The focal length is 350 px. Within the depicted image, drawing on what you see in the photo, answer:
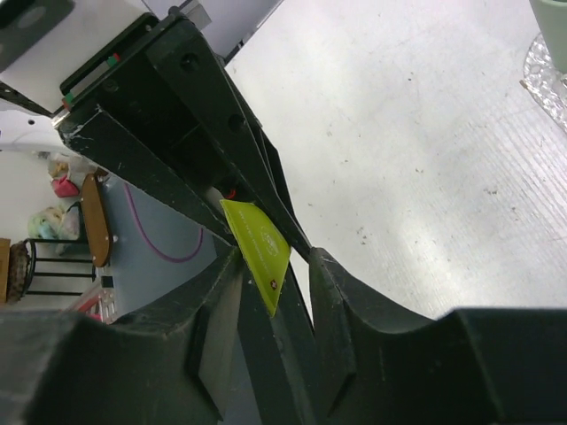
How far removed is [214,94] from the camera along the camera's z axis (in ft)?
0.48

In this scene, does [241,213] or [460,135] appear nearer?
[241,213]

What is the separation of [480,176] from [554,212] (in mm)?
72

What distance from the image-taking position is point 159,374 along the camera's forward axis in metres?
0.05

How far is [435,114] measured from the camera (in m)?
0.40

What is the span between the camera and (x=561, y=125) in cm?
32.4

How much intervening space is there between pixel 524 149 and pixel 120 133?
36.7cm

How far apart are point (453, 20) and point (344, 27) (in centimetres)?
15.9

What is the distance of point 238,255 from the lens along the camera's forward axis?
0.14 m

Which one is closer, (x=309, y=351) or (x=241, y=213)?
(x=241, y=213)

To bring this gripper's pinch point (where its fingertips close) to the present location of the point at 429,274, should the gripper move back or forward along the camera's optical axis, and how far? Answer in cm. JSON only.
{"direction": "forward", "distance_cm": 23.2}

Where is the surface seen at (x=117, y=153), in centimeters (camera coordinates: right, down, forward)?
(-6.8, -2.4, 14.3)

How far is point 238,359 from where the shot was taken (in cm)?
54.2

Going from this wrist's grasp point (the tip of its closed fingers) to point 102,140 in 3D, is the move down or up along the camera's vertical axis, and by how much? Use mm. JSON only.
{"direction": "up", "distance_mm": 47}

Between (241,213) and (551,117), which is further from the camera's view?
(551,117)

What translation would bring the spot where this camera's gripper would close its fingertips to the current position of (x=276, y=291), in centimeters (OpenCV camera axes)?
(0.1, 1.4, -0.7)

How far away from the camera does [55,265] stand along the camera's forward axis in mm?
2308

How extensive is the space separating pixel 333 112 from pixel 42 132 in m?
0.38

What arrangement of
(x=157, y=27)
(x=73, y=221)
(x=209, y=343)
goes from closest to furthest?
1. (x=209, y=343)
2. (x=157, y=27)
3. (x=73, y=221)

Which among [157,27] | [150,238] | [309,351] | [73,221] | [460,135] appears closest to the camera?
[157,27]

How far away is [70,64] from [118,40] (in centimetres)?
2.2

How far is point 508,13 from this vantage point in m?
0.37

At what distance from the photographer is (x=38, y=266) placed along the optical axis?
224.6 cm

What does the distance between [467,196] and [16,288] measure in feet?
8.03

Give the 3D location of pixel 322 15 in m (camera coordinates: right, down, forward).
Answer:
(0.065, -0.307, 0.543)

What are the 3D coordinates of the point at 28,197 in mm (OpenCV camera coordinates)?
(-1799, -102, 2453)

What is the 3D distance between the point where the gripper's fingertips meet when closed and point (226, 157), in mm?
50
